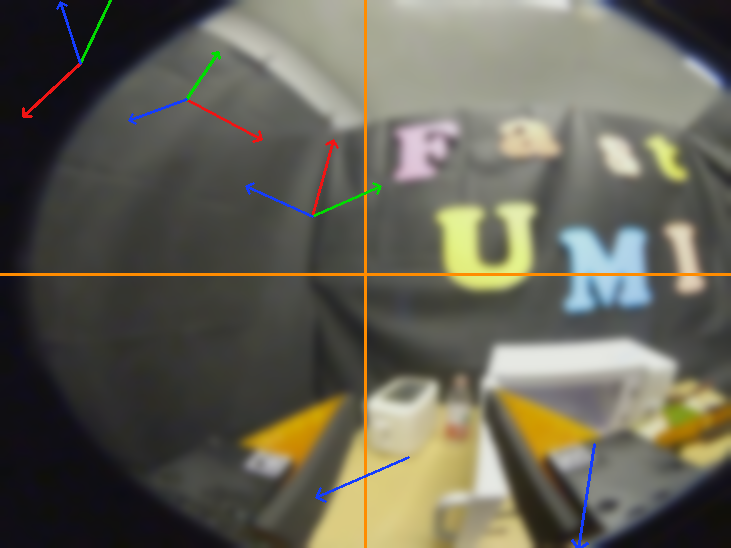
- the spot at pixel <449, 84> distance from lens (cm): 171.7
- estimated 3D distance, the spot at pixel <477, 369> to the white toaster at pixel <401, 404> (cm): 37.6
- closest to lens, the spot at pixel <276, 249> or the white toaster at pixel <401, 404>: white toaster at pixel <401, 404>
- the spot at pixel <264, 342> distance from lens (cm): 77.5
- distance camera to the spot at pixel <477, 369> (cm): 75.0
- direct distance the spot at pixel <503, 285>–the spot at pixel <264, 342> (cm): 79.7
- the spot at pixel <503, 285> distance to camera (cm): 74.4
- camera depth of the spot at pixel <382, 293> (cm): 91.3
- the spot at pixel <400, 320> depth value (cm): 87.3
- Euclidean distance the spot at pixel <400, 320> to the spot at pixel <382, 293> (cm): 12.8
